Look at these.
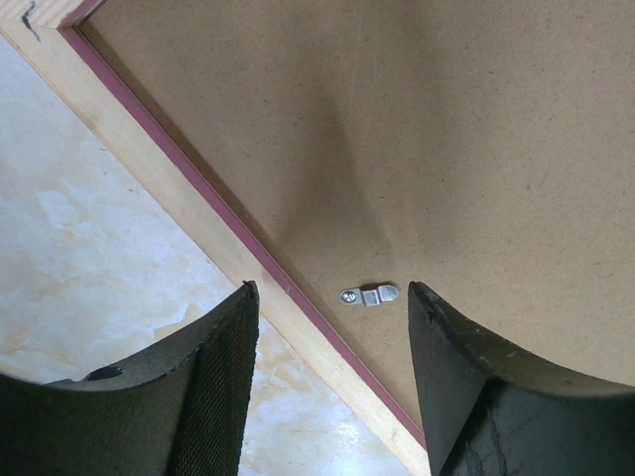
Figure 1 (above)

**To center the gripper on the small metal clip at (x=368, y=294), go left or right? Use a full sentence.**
In the photo, the small metal clip at (x=368, y=294) is found to the right of the gripper.

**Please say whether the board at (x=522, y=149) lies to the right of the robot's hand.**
yes

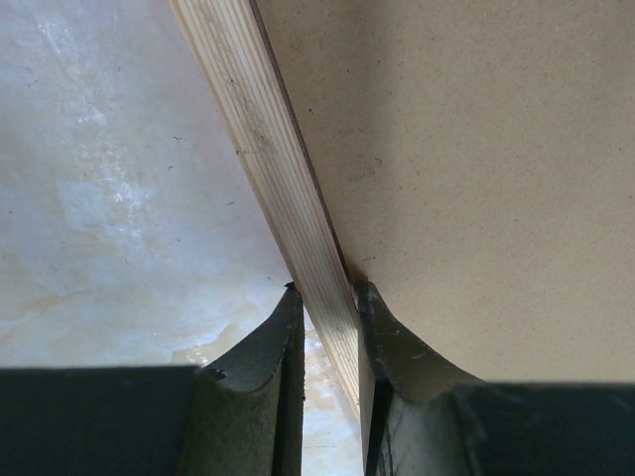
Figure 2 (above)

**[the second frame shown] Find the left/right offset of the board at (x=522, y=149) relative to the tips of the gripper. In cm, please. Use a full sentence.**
The left/right gap between the gripper fingers and the board at (x=522, y=149) measures 6 cm right.

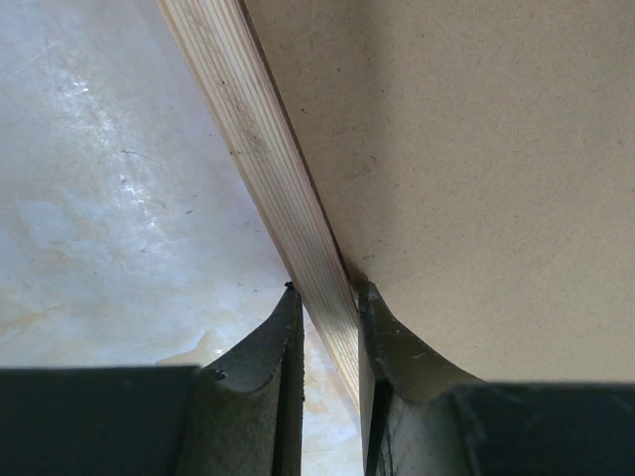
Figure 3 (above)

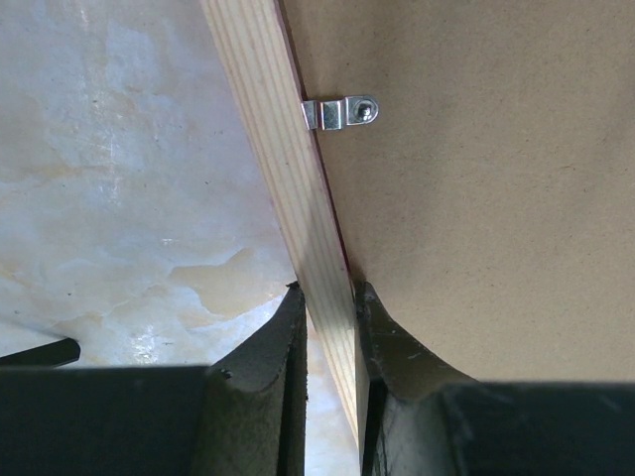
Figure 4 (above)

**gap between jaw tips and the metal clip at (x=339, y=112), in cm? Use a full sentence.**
The distance separating the metal clip at (x=339, y=112) from the fingertips is 6 cm.

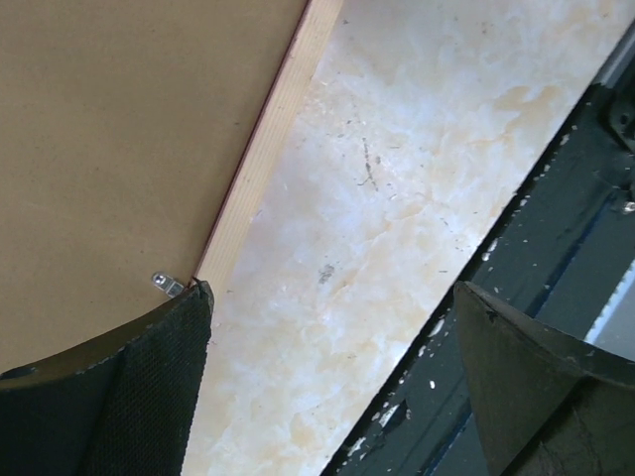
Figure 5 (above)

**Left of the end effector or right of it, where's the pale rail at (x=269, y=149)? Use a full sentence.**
Relative to the end effector, the pale rail at (x=269, y=149) falls on the left.

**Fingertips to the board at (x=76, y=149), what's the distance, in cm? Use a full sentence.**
The straight-line distance between the gripper tips and the board at (x=76, y=149) is 15 cm.

